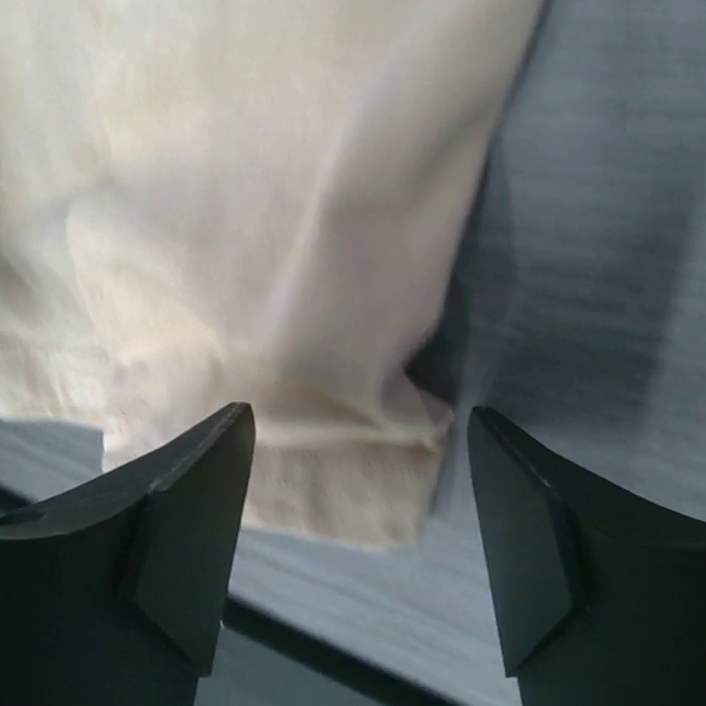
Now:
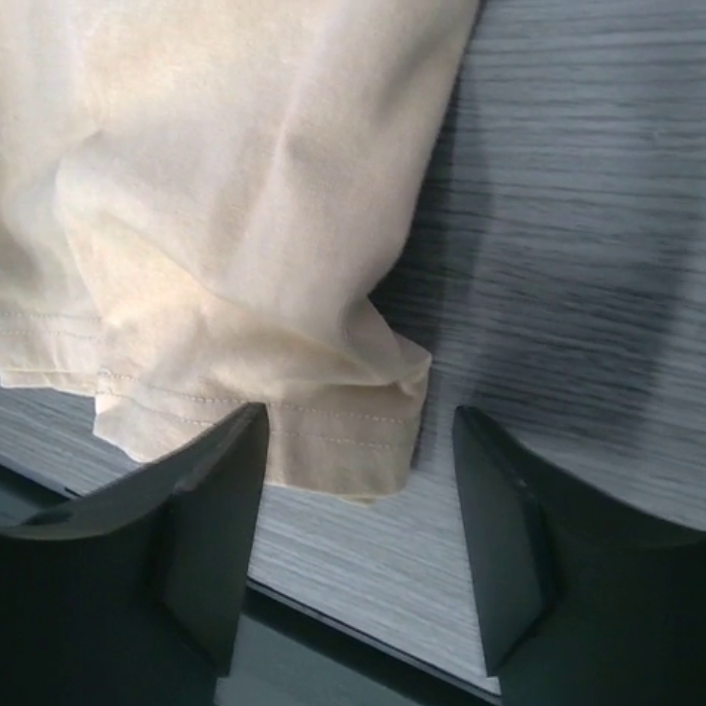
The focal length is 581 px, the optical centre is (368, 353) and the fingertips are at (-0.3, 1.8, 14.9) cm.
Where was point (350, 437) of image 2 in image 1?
[371, 488]
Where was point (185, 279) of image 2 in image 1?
[202, 329]
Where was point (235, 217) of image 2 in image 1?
[260, 277]
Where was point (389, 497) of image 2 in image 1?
[407, 544]
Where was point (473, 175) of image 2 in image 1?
[498, 241]
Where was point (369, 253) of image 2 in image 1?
[401, 325]
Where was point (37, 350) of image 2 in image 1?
[39, 383]
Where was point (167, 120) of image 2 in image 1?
[186, 172]
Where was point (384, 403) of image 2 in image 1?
[406, 458]
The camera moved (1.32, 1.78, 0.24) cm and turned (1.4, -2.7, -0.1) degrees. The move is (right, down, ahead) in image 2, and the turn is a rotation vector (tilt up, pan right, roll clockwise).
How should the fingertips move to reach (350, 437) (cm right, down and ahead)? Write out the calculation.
Same point in image 1: (371, 488)
Lens distortion: small
Corrected for the turn = (371, 488) rotated by (-1.4, 2.7, 0.1) degrees = (398, 503)
Shift in y = 503 - 437 = 66 px
Pixels from centre = 503 - 353 = 150 px
Depth = (focal length · move down - pixels from centre · move ahead) / shift = (581 · 1.78 - 150 · 0.24) / 66 = (1034.18 - 36) / 66 = 998.18 / 66 = 15.1 cm
Right of the camera = (x - centre x) · depth / focal length = (350 - 368) · 15.1 / 581 = -0.5 cm
Down from the camera = (y - centre y) · depth / focal length = (437 - 353) · 15.1 / 581 = 2.2 cm
From the fingertips = (right, down, depth) - fingertips = (-0.5, 2.2, 15.1) - (-0.3, 1.8, 14.9) = (-0.2, 0.4, 0.2) cm
Would the fingertips close on that exact spot? yes
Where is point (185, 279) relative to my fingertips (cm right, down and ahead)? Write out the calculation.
Same point in image 1: (202, 329)
Lens distortion: small
Corrected for the turn = (202, 329) rotated by (-1.4, 2.7, 0.1) degrees = (231, 343)
Shift in y = 343 - 279 = 64 px
Pixels from centre = 343 - 353 = -10 px
Depth = (focal length · move down - pixels from centre · move ahead) / shift = (581 · 1.78 - (-10) · 0.24) / 64 = (1034.18 - (-2.4)) / 64 = 1036.58 / 64 = 16.2 cm
Right of the camera = (x - centre x) · depth / focal length = (185 - 368) · 16.2 / 581 = -5.1 cm
Down from the camera = (y - centre y) · depth / focal length = (279 - 353) · 16.2 / 581 = -2.1 cm
From the fingertips = (right, down, depth) - fingertips = (-5.1, -2.1, 16.2) - (-0.3, 1.8, 14.9) = (-4.8, -3.9, 1.3) cm
Would the fingertips close on that exact spot? no
